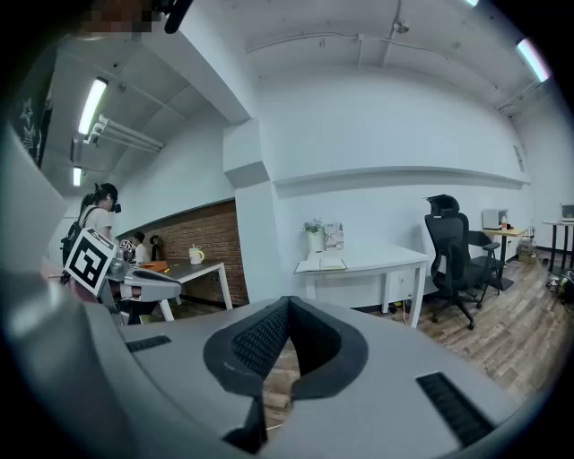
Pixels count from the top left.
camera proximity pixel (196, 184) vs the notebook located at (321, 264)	The notebook located at (321, 264)
